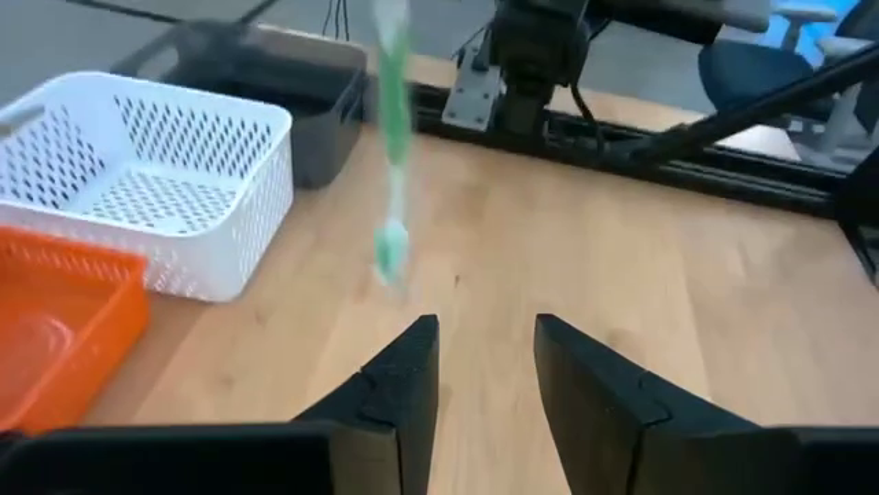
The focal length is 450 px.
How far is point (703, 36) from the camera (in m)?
0.72
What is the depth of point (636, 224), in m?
0.44
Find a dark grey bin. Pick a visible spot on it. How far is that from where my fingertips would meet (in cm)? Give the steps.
Where the fingertips would meet: pixel (484, 329), depth ≈ 11.0 cm
Dark grey bin: pixel (300, 73), depth ≈ 46.5 cm
Ahead = object depth - fingertip depth = 46.5 - 11.0 = 35.5 cm
Right of the fingertips ≈ -16.1 cm
Down from the fingertips ≈ -20.6 cm
Straight-line distance = √(ahead² + right² + down²) = √(35.5² + (-16.1)² + (-20.6)²) = 44.1 cm
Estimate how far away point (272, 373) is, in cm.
29.9
